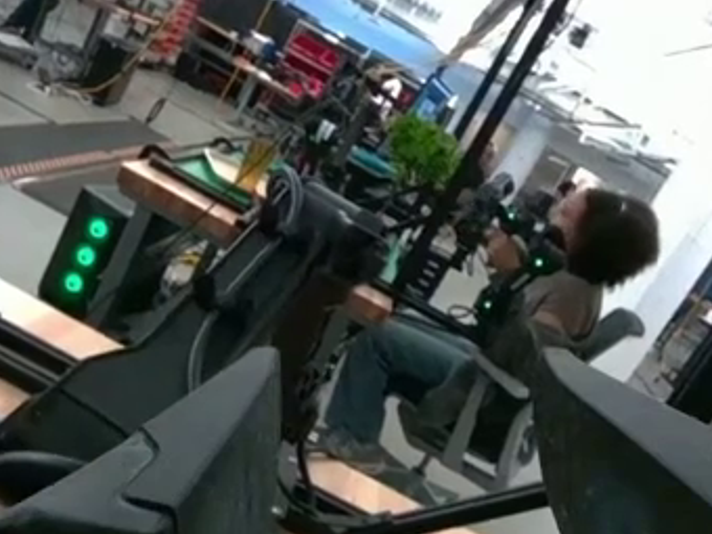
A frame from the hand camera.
I need the actual distance from the surface at (553, 421) to the surface at (128, 308), not the on-screen one. (Unit: m) A rough figure will do.
Answer: 2.2 meters
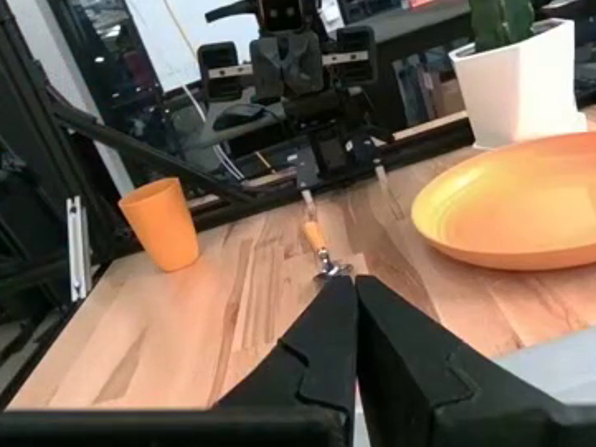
I need the actual distance from the surface at (291, 373) to the surface at (251, 355), not the on-screen one. (Unit: m) A rough figure will do.
Answer: 0.4 meters
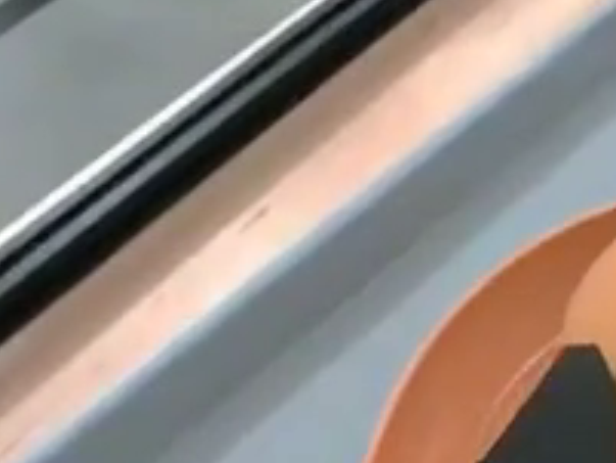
I need the actual distance from the surface at (531, 458) to the surface at (139, 87), not the on-screen one. (Unit: m) A rough figure will do.
Answer: 1.6 meters
